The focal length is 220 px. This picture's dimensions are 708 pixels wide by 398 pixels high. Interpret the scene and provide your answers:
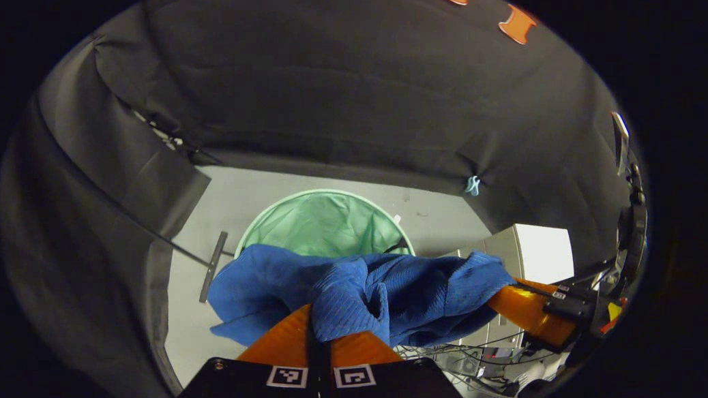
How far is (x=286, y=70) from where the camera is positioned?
48.5cm

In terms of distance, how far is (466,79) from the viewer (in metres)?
0.518

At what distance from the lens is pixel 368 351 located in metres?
0.083

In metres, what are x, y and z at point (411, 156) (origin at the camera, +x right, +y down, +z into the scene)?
(0.246, -0.204, 0.886)

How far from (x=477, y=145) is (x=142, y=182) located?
1340 millimetres

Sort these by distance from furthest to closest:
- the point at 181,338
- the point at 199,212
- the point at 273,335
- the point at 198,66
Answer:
the point at 199,212, the point at 181,338, the point at 198,66, the point at 273,335

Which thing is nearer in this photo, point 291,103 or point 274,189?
point 291,103

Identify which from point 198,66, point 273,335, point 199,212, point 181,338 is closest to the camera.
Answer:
point 273,335

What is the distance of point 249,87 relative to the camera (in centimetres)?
51.7

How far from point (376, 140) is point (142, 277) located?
1.128m

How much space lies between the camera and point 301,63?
470 millimetres

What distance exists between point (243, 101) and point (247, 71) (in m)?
0.129

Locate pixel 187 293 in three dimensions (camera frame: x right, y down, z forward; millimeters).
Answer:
(-616, 401, 567)

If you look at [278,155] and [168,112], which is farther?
[278,155]

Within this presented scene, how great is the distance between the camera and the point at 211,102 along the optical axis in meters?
0.532

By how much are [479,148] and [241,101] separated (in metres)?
0.948

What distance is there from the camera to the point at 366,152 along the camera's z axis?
2.810ft

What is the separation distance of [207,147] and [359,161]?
24.85 inches

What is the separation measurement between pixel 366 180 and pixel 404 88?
55.5 cm

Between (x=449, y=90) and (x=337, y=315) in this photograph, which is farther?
(x=449, y=90)

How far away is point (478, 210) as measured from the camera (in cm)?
117.9

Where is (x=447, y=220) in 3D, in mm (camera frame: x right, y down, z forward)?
(524, 125, 1128)

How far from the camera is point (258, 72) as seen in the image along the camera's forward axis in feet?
1.551
